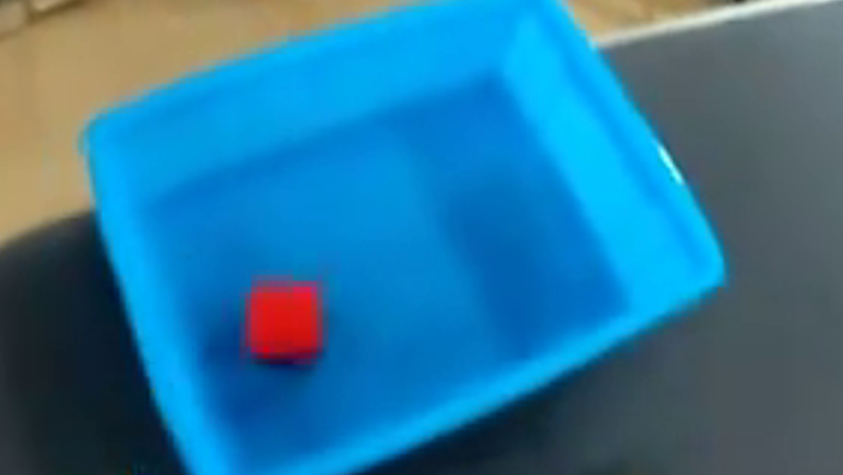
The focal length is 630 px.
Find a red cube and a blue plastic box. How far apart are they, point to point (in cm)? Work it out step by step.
Red cube: at (285, 309), depth ≈ 25.9 cm
Blue plastic box: at (443, 162), depth ≈ 32.2 cm
Gap in the image plane ≈ 10.2 cm
Depth gap = 32.2 − 25.9 = 6.3 cm
Total distance = √(gap in the image plane² + depth gap²) = √(10.2² + 6.3²) = 12.0 cm
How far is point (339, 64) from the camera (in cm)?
27.4
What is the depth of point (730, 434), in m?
0.29
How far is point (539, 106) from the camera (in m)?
0.32
